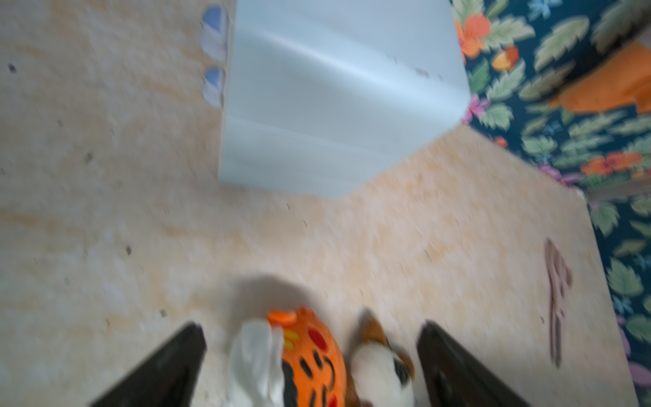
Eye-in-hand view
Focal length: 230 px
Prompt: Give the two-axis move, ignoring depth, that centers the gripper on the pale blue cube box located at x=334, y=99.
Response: 1.0 centimeters right / 8.1 centimeters up

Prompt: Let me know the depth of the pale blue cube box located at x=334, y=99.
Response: 11.5 centimeters

